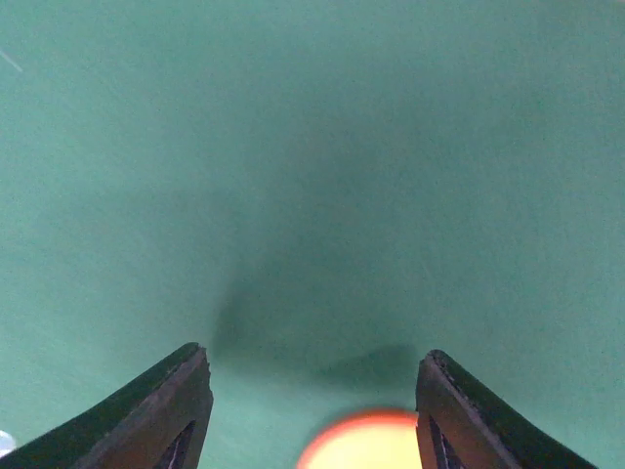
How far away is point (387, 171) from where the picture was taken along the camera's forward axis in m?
0.09

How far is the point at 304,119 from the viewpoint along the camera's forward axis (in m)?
0.09

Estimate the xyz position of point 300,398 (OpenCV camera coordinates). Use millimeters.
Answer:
(-3, 45, 104)

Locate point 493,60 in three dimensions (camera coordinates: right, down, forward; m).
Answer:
(0.042, -0.040, 0.087)

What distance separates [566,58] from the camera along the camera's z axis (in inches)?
3.42

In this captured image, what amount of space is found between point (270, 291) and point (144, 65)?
0.203ft

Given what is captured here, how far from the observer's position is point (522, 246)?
3.74 inches

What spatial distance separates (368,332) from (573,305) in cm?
5.3

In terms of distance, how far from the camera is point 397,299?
0.322ft

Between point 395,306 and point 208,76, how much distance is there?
0.07 meters

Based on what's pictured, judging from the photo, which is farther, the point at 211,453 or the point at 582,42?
the point at 211,453

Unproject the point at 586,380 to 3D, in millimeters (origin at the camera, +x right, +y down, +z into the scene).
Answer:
(73, 39, 101)

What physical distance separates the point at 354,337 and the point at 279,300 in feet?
0.07

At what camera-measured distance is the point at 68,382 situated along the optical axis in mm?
104

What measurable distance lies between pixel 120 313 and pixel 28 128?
0.165ft

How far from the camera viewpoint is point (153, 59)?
8.8cm

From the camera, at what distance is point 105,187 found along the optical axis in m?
0.09

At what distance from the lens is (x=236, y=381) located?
0.10 m

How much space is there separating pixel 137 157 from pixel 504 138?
0.09m
